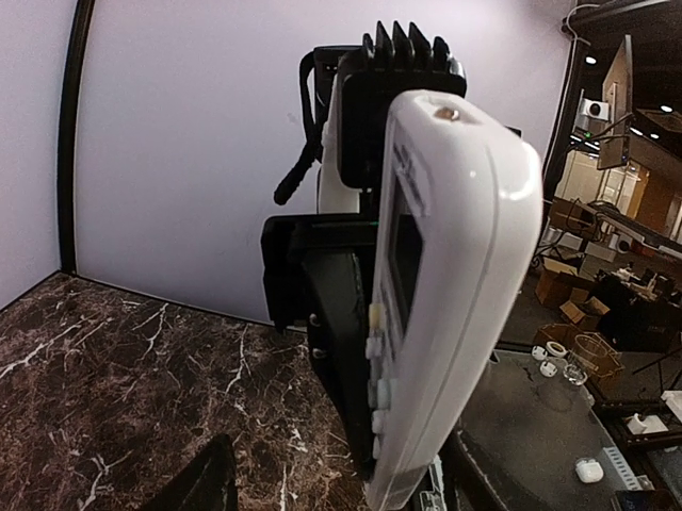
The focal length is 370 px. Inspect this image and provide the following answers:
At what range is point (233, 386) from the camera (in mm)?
526

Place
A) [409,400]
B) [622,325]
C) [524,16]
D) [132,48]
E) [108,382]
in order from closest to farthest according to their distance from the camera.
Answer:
[409,400] → [108,382] → [524,16] → [132,48] → [622,325]

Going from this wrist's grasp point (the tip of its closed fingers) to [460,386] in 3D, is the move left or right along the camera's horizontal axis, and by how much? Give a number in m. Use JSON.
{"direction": "right", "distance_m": 0.020}

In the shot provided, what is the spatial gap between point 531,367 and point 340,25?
0.815 meters

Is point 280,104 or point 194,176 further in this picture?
point 194,176

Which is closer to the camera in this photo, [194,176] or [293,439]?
[293,439]

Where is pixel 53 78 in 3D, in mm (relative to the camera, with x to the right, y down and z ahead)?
(-584, -375, 547)

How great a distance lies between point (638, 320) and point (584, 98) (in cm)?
312.6

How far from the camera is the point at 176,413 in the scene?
17.54 inches

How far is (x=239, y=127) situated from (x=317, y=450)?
56.3 cm

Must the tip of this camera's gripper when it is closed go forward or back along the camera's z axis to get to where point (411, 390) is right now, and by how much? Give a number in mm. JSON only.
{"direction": "back", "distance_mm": 33}

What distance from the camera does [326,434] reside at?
1.557ft

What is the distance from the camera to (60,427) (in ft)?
1.150

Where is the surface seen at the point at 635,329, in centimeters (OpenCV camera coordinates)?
(276.9, 66.1, 248.9)

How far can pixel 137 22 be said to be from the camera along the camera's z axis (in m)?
0.565

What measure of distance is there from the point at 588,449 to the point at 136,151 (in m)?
1.059

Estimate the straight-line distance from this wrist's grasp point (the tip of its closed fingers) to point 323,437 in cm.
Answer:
42.8

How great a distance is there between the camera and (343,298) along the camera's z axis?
5.14 inches

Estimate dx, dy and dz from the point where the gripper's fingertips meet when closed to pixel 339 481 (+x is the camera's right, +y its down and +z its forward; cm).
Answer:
(0.7, 23.0, 31.0)

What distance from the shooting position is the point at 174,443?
0.397 m

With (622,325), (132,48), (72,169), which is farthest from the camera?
(622,325)

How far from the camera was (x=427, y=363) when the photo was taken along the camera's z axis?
2.13 inches

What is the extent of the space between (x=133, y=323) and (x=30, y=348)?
0.205 meters

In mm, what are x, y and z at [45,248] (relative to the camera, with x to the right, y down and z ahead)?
(-662, -19, 664)

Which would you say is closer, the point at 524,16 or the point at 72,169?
the point at 524,16

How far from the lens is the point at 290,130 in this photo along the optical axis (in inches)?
25.21

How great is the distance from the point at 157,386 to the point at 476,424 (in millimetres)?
516
